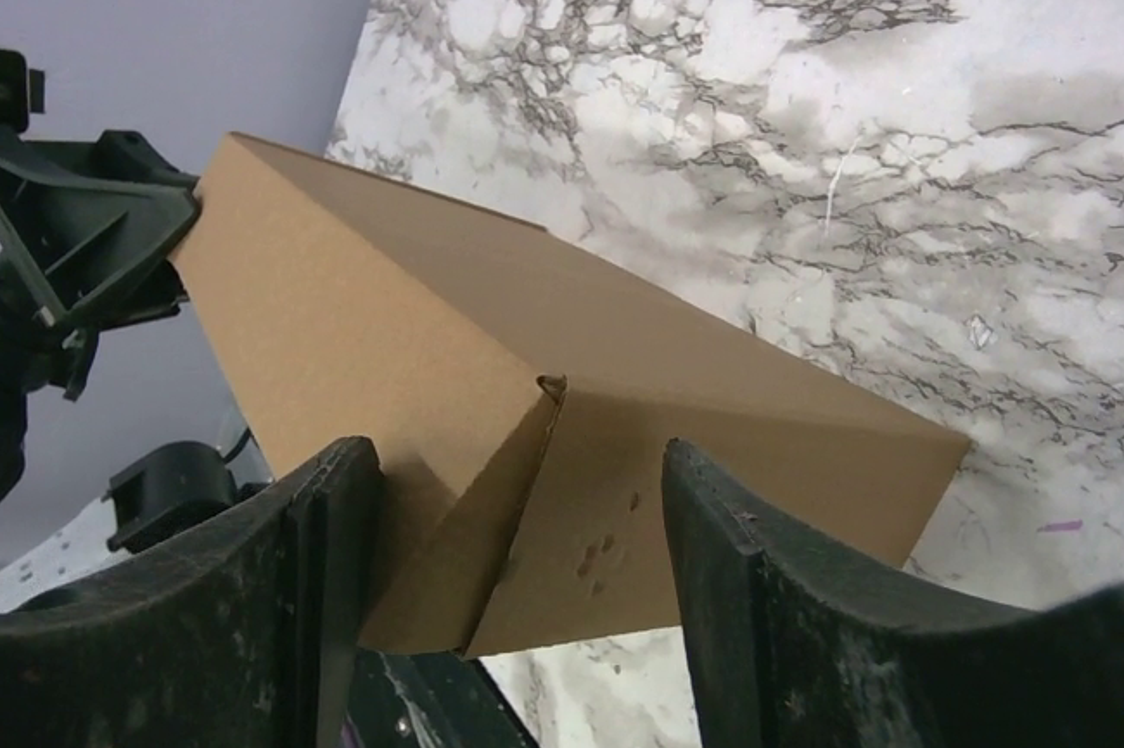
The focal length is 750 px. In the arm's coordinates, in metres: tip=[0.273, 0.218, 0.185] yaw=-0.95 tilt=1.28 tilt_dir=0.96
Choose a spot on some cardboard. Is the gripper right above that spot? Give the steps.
Cardboard: at (412, 325)
Going straight down, the gripper lands at: (521, 452)
Gap right in the picture ~ -0.018 m
Gap up in the picture ~ 0.028 m
Picture right, in the arm's axes = (cos(yaw), sin(yaw)) = (cos(-0.95), sin(-0.95)) = (0.582, -0.813)
Picture up, in the arm's axes = (-sin(yaw), cos(yaw)) = (0.813, 0.582)
Move = gap right * picture right + gap up * picture up = -0.018 * (0.582, -0.813) + 0.028 * (0.813, 0.582) = (0.012, 0.031) m
Target = tip + move = (0.273, 0.218) + (0.012, 0.031) = (0.285, 0.249) m
Length of the move = sqrt(0.012**2 + 0.031**2) = 0.033 m
Lined up (within 0.02 m)? 0.033 >= 0.02, so no
